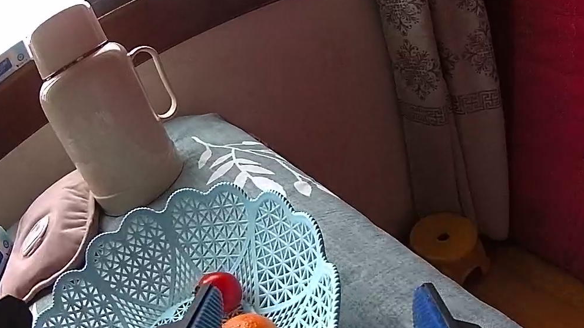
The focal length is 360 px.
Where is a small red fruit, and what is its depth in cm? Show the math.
Pixel: (231, 292)
Edge pixels: (207, 273), (239, 304)
Apparent span = √((239 − 207)² + (304 − 273)²) = 45 px
True span ≈ 2.9 cm
Distance = focal length × true span / apparent span = 360 × 2.9 / 45 = 23.2 cm
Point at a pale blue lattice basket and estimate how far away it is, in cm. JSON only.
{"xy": [136, 281], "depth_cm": 25.4}
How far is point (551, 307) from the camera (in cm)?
82.7
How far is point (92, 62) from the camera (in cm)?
30.7
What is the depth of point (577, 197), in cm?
75.5
